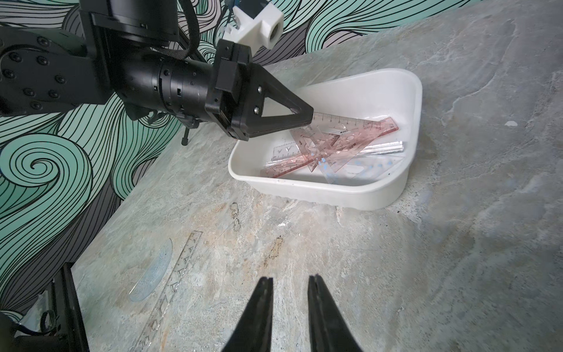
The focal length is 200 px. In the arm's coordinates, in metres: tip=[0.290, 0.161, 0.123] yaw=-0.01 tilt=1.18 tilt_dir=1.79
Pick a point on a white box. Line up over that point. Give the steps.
White box: pixel (378, 94)
Spot straight below the gripper: (352, 311)
Offset right in the image ~ 0.085 m
Offset up in the image ~ 0.221 m
Image right, in the arm's axes = (cos(yaw), sin(yaw)) = (cos(-0.01), sin(-0.01)) = (1.000, -0.010)
Image up, in the arm's axes = (-sin(yaw), cos(yaw)) = (0.010, 1.000)
Move = offset right * image right + offset up * image up = 0.085 * (1.000, -0.010) + 0.221 * (0.010, 1.000) = (0.087, 0.220) m
Goal = tip + move = (0.290, 0.161) + (0.087, 0.220) = (0.377, 0.381) m
Distance to move = sqrt(0.087**2 + 0.220**2) = 0.237 m
Lined up to begin with (within 0.02 m)? 0.237 >= 0.02, so no
